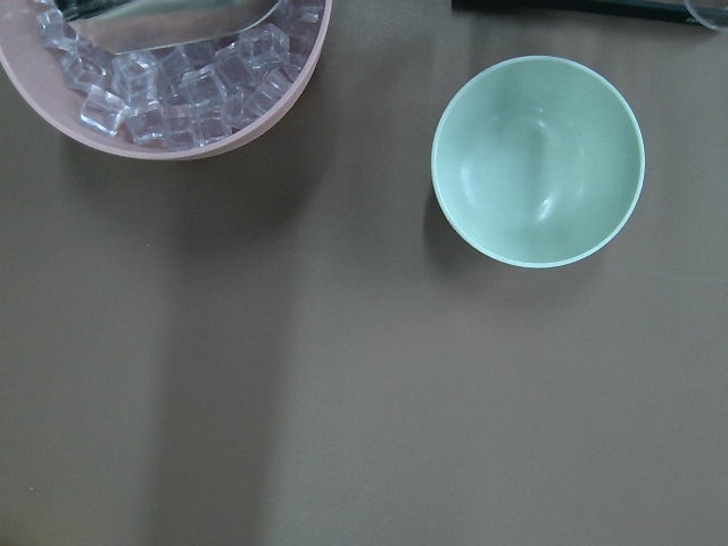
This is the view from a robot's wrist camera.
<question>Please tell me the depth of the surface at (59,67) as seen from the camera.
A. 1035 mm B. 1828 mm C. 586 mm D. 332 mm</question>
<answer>D</answer>
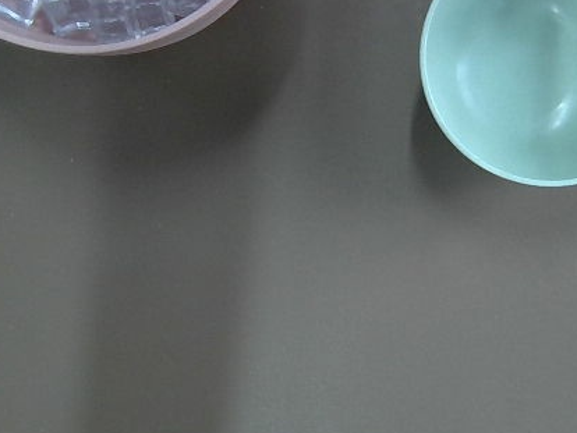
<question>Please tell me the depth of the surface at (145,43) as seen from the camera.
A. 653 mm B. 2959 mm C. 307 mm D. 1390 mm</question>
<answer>C</answer>
